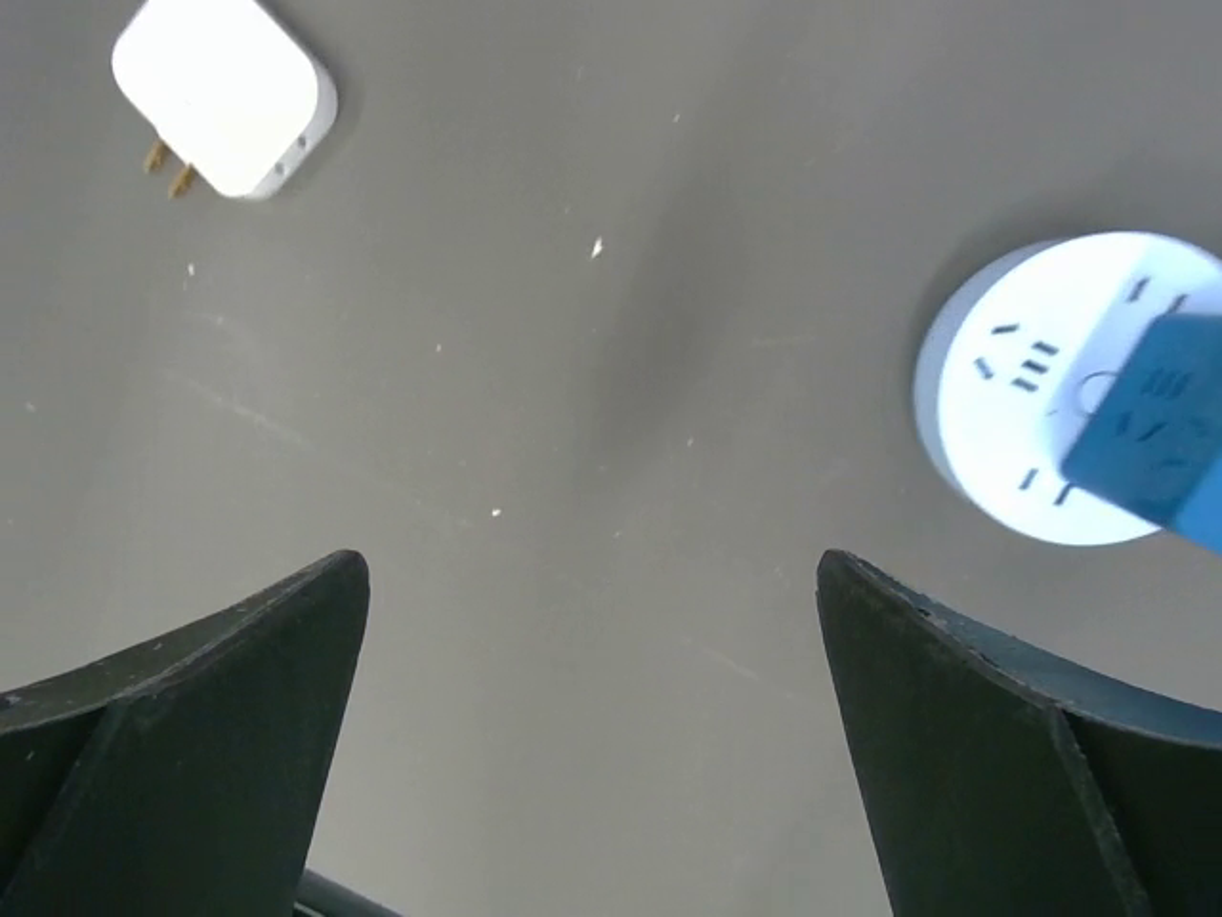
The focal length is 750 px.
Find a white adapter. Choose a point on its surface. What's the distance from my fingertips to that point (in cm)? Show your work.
Where the fingertips would meet: pixel (592, 566), depth ≈ 14.9 cm
White adapter: pixel (1024, 352), depth ≈ 23.5 cm
Forward = object depth − fingertip depth = 23.5 − 14.9 = 8.6 cm
Right of the fingertips ≈ 13.5 cm
Down from the fingertips ≈ -5.6 cm
Distance = √(forward² + right² + down²) = √(8.6² + 13.5² + (-5.6)²) = 17.0 cm
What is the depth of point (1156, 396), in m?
0.212
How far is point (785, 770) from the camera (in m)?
0.306
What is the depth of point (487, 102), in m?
0.261
